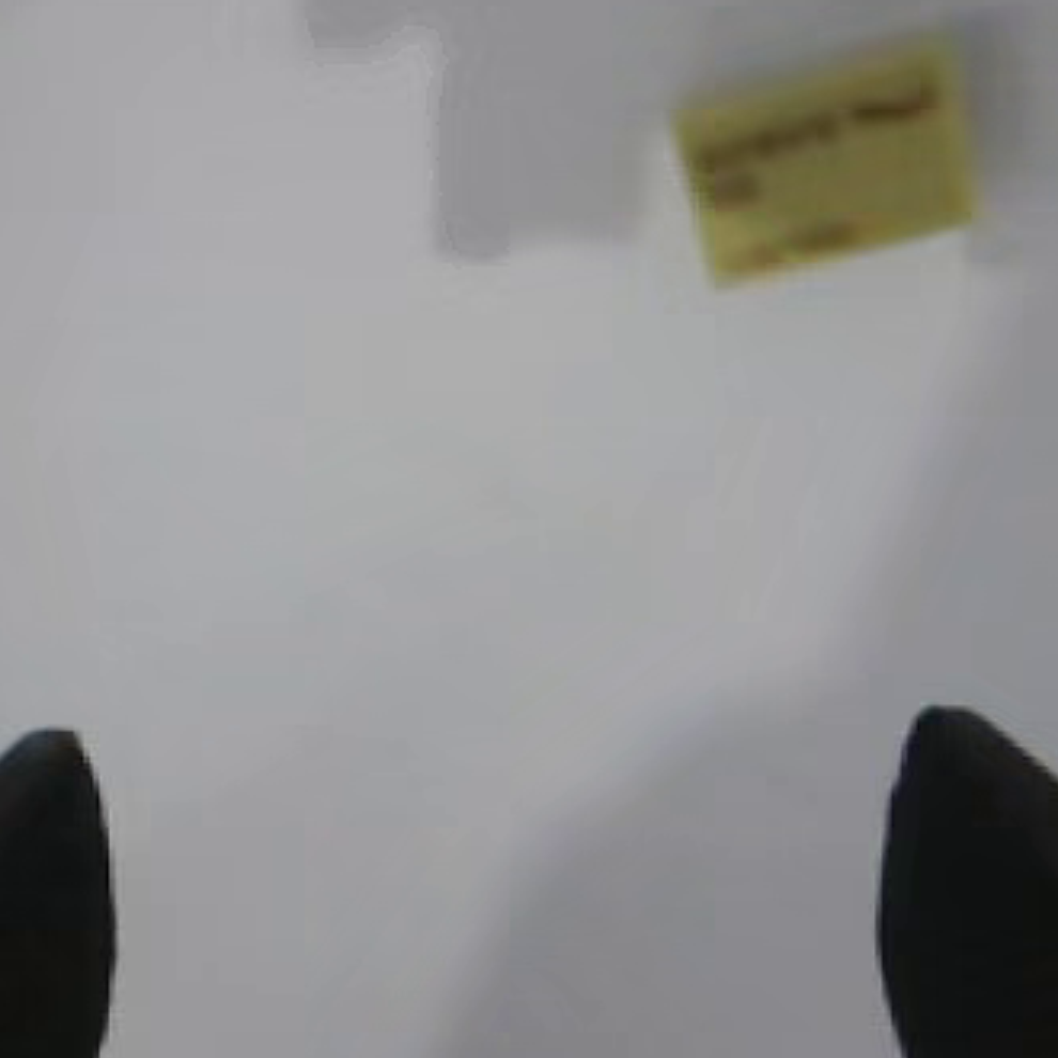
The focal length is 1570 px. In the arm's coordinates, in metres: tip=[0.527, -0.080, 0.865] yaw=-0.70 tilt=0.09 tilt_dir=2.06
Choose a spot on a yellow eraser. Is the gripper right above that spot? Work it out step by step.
Yellow eraser: pixel (841, 161)
Spot straight below the gripper: (542, 452)
Gap right in the picture: about 0.034 m
Gap up in the picture: about 0.038 m
Picture right, in the arm's axes = (cos(yaw), sin(yaw)) = (cos(-0.70), sin(-0.70)) = (0.765, -0.644)
Picture up, in the arm's axes = (-sin(yaw), cos(yaw)) = (0.644, 0.765)
Move = gap right * picture right + gap up * picture up = 0.034 * (0.765, -0.644) + 0.038 * (0.644, 0.765) = (0.050, 0.007) m
New position = tip + move = (0.527, -0.080) + (0.050, 0.007) = (0.577, -0.073) m
Length of the move = sqrt(0.050^2 + 0.007^2) = 0.050 m
Lined up (within 0.02 m)? 0.050 >= 0.02, so no
